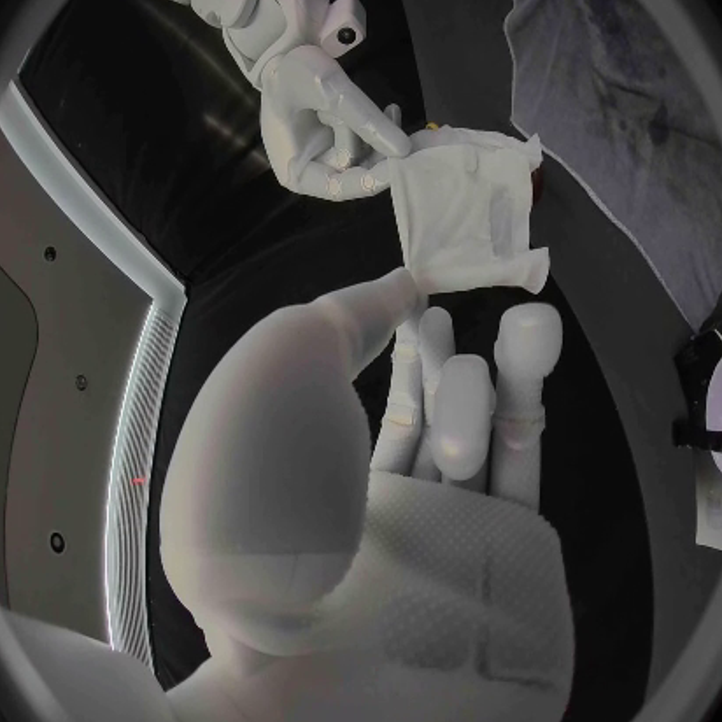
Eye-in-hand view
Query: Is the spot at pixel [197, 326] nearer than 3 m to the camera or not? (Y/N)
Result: Y
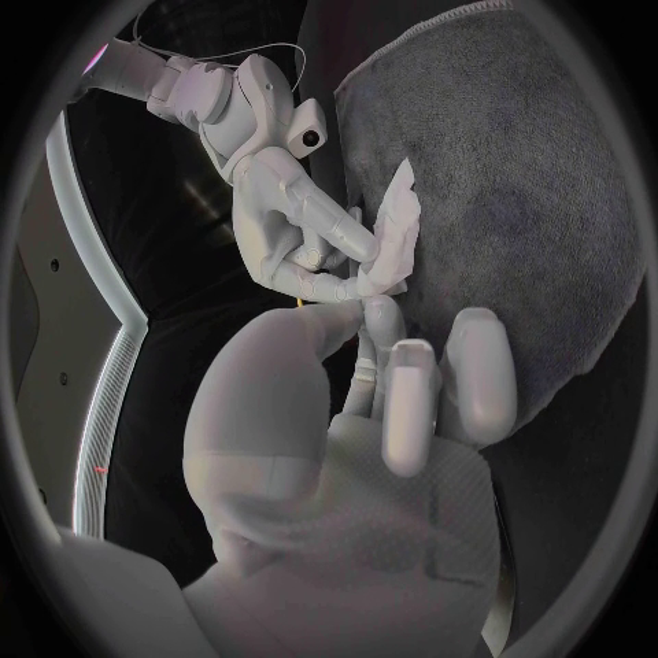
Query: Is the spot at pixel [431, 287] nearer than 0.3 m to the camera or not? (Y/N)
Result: Y
